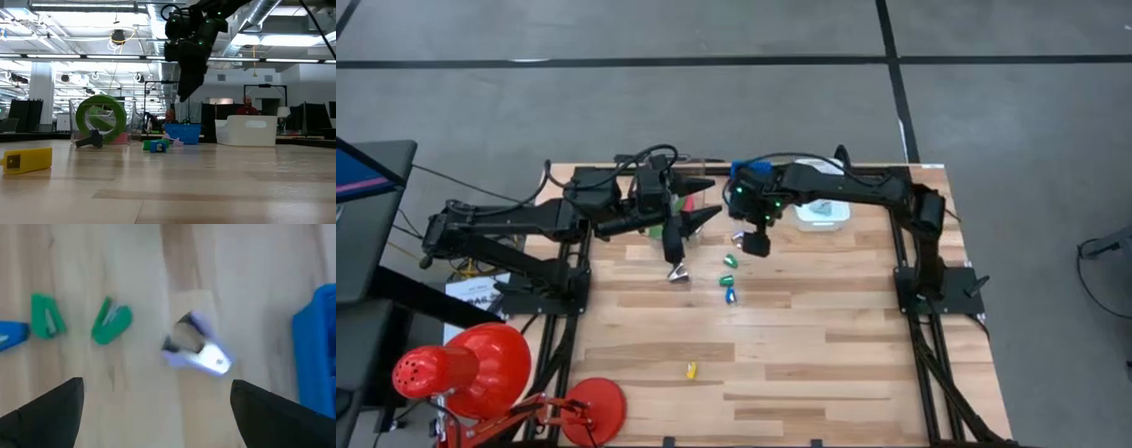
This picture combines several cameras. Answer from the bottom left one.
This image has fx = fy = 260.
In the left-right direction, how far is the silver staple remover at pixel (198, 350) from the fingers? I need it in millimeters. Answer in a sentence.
The lateral shift required before the jaws line up with the silver staple remover at pixel (198, 350) is 42 millimeters right.
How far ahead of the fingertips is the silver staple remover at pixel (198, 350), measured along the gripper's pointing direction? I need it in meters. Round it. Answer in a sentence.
In the pointing direction, the distance still to close between the jaws and the silver staple remover at pixel (198, 350) is 0.10 meters.
